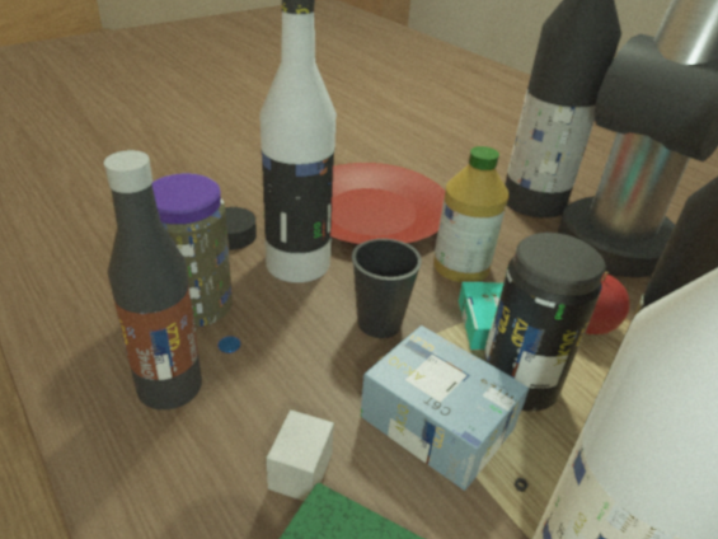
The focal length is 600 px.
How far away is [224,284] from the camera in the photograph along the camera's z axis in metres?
0.600

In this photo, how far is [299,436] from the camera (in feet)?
1.528

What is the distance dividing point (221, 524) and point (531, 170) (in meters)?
0.568

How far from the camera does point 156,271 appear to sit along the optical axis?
0.443 metres

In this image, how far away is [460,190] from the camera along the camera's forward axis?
0.645m

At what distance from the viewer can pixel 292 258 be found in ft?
2.169

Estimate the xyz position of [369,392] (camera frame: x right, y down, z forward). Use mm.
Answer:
(8, 104, 510)

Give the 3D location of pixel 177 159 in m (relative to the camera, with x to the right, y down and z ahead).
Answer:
(-0.276, -0.167, 0.897)

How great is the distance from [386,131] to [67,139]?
517mm

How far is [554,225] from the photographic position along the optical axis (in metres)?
0.809

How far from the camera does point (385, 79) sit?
120.9 centimetres

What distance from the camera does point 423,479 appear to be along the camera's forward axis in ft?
1.613

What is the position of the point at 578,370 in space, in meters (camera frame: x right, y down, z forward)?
(0.213, 0.098, 0.601)

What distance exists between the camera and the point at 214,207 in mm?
546
